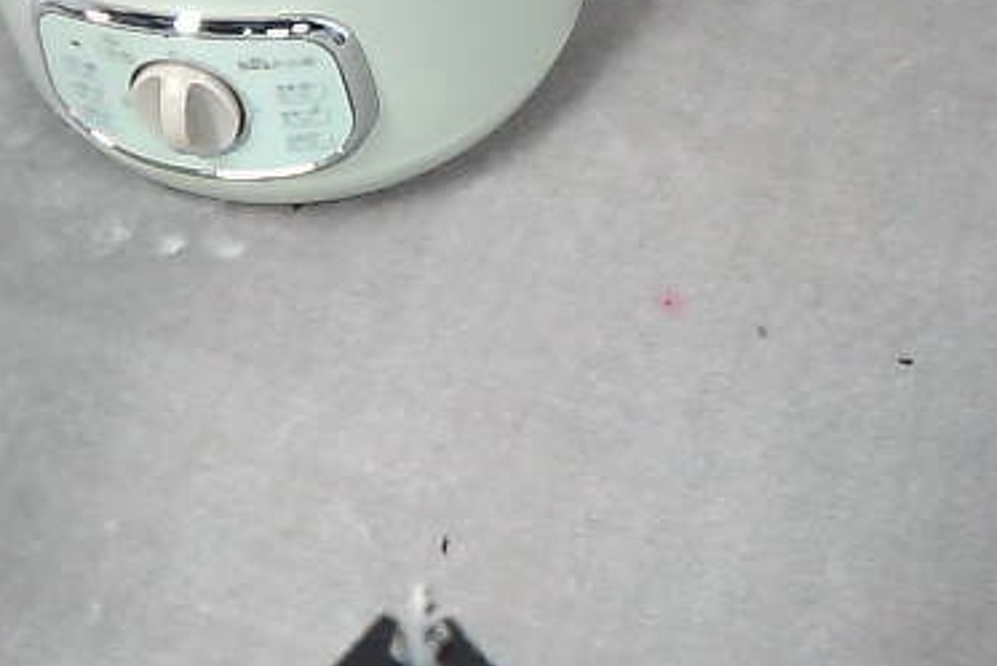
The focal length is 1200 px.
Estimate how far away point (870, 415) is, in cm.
44.2
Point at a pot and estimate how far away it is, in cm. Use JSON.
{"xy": [330, 65], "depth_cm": 41.0}
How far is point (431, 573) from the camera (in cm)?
42.5
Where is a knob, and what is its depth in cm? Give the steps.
Location: (185, 105)
Edges: (147, 64), (232, 149)
Apparent size = sqrt((232 - 147)^2 + (149 - 64)^2) = 120 px
Real size: about 4.1 cm
Distance = focal length * real size / apparent size = 1200 * 4.1 / 120 = 41.0 cm
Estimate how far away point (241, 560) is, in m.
0.432
